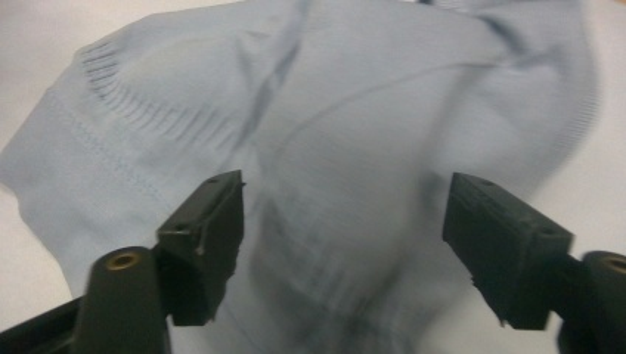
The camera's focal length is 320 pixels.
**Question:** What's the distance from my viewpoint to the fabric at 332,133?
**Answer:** approximately 13.1 centimetres

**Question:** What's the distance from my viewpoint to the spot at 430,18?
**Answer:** approximately 16.4 centimetres

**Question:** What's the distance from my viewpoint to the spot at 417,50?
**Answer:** approximately 15.4 centimetres

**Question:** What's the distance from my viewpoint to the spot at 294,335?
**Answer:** approximately 10.4 centimetres

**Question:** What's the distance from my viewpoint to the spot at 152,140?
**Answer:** approximately 14.7 centimetres

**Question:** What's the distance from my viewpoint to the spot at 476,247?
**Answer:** approximately 8.2 centimetres

